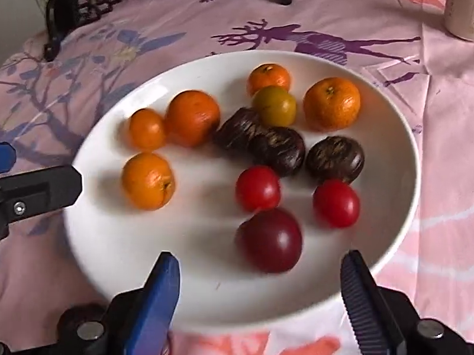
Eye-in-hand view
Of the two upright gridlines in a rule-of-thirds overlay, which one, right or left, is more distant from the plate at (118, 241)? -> Right.
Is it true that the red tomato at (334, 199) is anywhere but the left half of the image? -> Yes.
